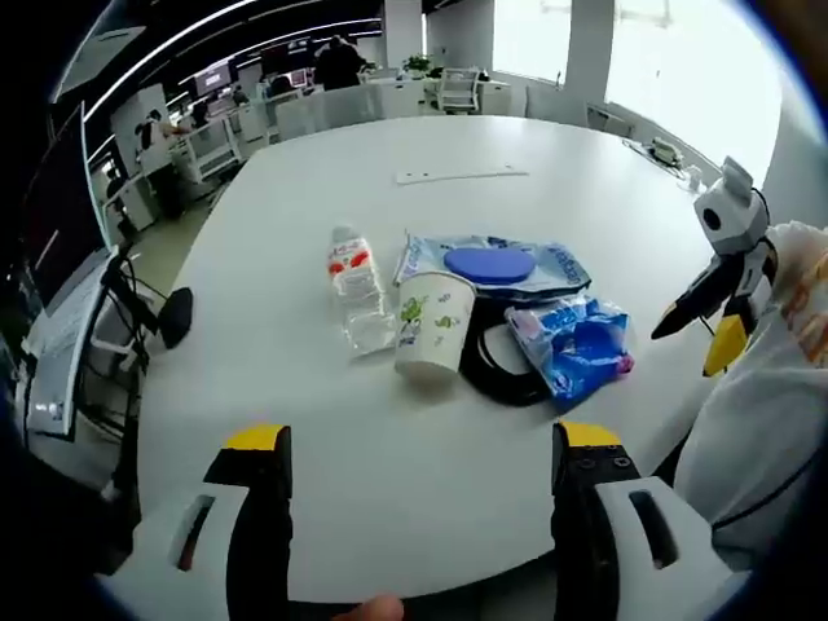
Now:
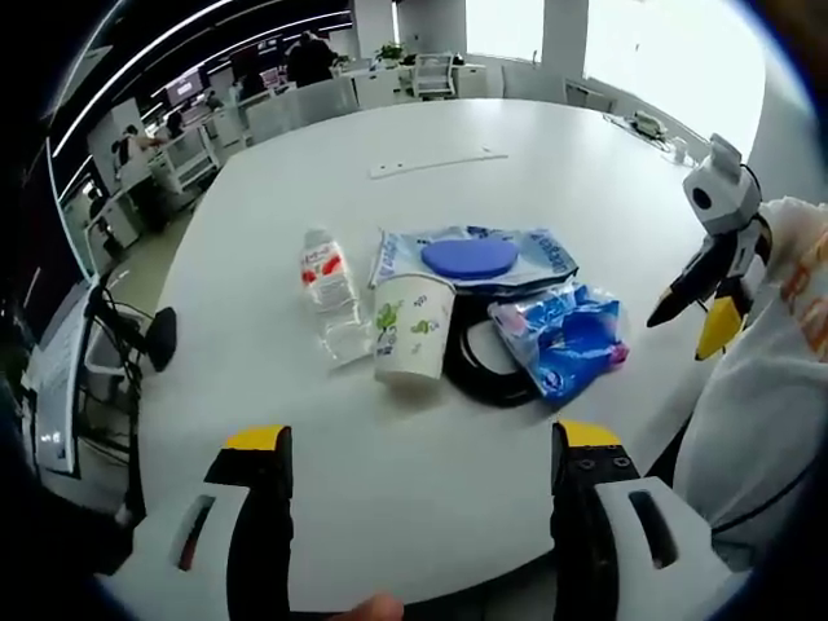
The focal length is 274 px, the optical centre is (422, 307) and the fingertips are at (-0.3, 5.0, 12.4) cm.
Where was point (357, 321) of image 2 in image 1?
[381, 312]
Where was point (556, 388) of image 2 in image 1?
[566, 390]
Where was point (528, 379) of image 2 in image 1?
[540, 380]
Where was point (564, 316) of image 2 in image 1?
[576, 323]
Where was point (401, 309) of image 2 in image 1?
[426, 304]
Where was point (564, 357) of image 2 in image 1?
[574, 362]
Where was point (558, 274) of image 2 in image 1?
[571, 286]
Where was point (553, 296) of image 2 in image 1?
[565, 306]
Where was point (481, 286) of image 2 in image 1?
[500, 290]
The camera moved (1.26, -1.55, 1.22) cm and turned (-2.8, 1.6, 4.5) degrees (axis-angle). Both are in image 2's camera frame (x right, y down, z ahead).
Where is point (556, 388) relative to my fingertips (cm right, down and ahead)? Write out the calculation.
In image 1: (566, 390)
Lens distortion: large, but it has little effect on this depth
Without the rotation = (566, 390) rotated by (2.8, -1.6, -4.5) degrees = (560, 364)
Shift in y = 364 - 388 = -24 px
Pixels from centre = 364 - 307 = 57 px
Depth = (focal length · move down - pixels from centre · move ahead) / shift = (274 · (-1.55) - 57 · 1.22) / (-24) = (-424.7 - 69.54) / (-24) = -494.24 / (-24) = 20.6 cm
Right of the camera ≈ 11.5 cm
Down from the camera ≈ 6.9 cm
Offset = (right, down, depth) - fingertips = (11.5, 6.9, 20.6) - (-0.3, 5.0, 12.4) = (11.8, 1.9, 8.2) cm
Would closing now pinch that exact spot? no
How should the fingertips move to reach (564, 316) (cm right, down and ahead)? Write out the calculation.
In image 1: (576, 323)
Lens distortion: large, but it has little effect on this depth
Without the rotation = (576, 323) rotated by (2.8, -1.6, -4.5) degrees = (566, 298)
Shift in y = 298 - 316 = -18 px
Pixels from centre = 298 - 307 = -9 px
Depth = (focal length · move down - pixels from centre · move ahead) / shift = (274 · (-1.55) - (-9) · 1.22) / (-18) = (-424.7 - (-10.98)) / (-18) = -413.72 / (-18) = 23.0 cm
Right of the camera ≈ 13.3 cm
Down from the camera ≈ 0.8 cm
Offset = (right, down, depth) - fingertips = (13.3, 0.8, 23.0) - (-0.3, 5.0, 12.4) = (13.6, -4.2, 10.6) cm
Would closing now pinch that exact spot? no
